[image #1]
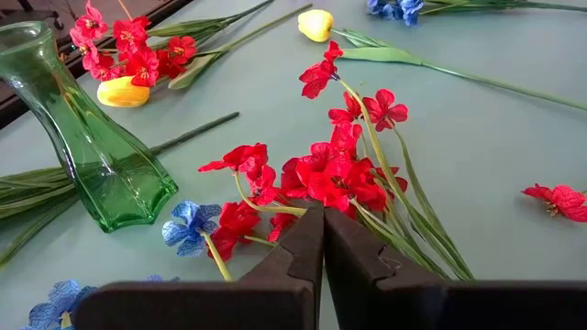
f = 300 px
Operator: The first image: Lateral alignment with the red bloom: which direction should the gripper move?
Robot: Right.
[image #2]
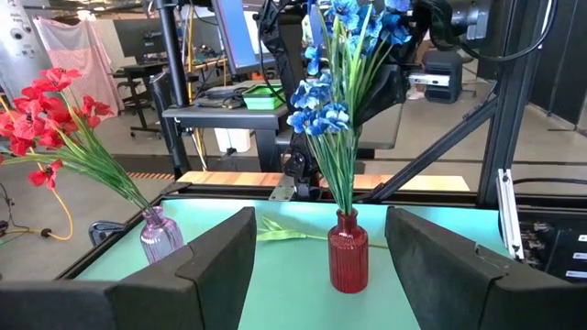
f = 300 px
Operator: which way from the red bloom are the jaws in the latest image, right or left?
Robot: Right.
